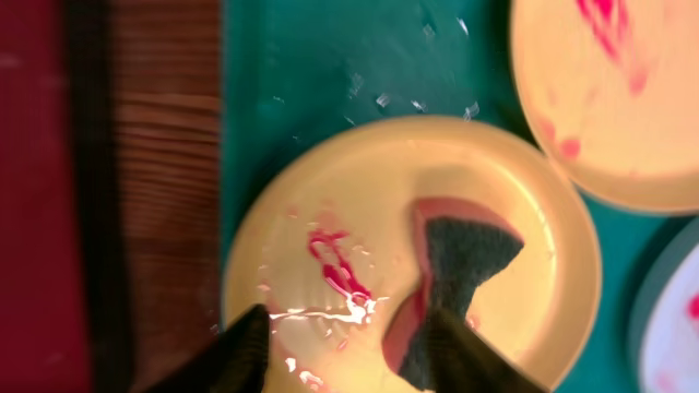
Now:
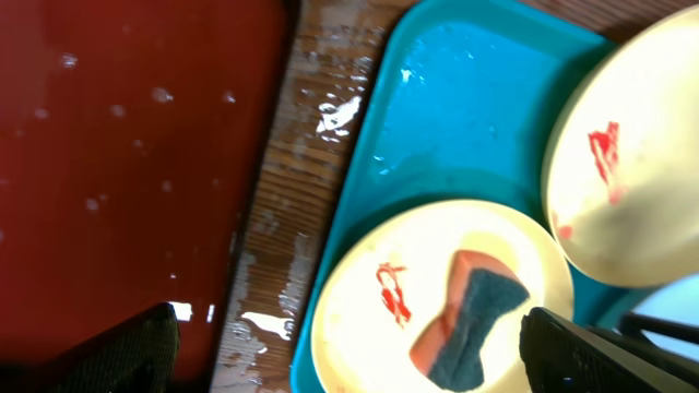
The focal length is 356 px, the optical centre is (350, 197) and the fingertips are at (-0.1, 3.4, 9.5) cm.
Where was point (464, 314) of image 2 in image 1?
[437, 284]
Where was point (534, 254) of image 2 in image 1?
[525, 188]
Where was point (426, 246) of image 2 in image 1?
[368, 197]
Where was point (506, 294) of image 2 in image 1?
[481, 248]
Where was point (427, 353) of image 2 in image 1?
[398, 343]
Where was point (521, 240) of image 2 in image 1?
[503, 171]
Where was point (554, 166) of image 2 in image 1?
[524, 48]
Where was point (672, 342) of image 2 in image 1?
out of view
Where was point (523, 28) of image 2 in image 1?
out of view
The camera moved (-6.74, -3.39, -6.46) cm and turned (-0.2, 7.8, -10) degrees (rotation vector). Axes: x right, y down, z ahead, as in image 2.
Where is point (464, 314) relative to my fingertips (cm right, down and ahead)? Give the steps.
In image 1: (437, 284)
Lens distortion: small
Without the rotation = (437, 284) rotated by (0.2, -7.8, 10) degrees = (371, 290)
Parallax in x = 371 − 464 = -93 px
Pixels from centre = 371 − 350 = 21 px
Depth = (focal length × move right − pixels from centre × move ahead) / parallax = (356 × (-6.74) − 21 × (-6.46)) / (-93) = (-2399.44 − (-135.66)) / (-93) = -2263.78 / (-93) = 24.3 cm
Right of the camera = (x − centre x) × depth / focal length = (464 − 350) × 24.3 / 356 = 7.8 cm
Down from the camera = (y − centre y) × depth / focal length = (314 − 197) × 24.3 / 356 = 8.0 cm
From the fingertips = (right, down, depth) − fingertips = (7.8, 8.0, 24.3) − (-0.1, 3.4, 9.5) = (7.9, 4.6, 14.8) cm
Is that point where the fingertips would close? no
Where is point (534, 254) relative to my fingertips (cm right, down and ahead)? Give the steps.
In image 1: (525, 188)
Lens distortion: small
Without the rotation = (525, 188) rotated by (0.2, -7.8, 10) degrees = (468, 212)
Parallax in x = 468 − 534 = -66 px
Pixels from centre = 468 − 350 = 118 px
Depth = (focal length × move right − pixels from centre × move ahead) / parallax = (356 × (-6.74) − 118 × (-6.46)) / (-66) = (-2399.44 − (-762.28)) / (-66) = -1637.16 / (-66) = 24.8 cm
Right of the camera = (x − centre x) × depth / focal length = (534 − 350) × 24.8 / 356 = 12.8 cm
Down from the camera = (y − centre y) × depth / focal length = (254 − 197) × 24.8 / 356 = 4.0 cm
From the fingertips = (right, down, depth) − fingertips = (12.8, 4.0, 24.8) − (-0.1, 3.4, 9.5) = (12.9, 0.6, 15.3) cm
Is that point where the fingertips would close? no
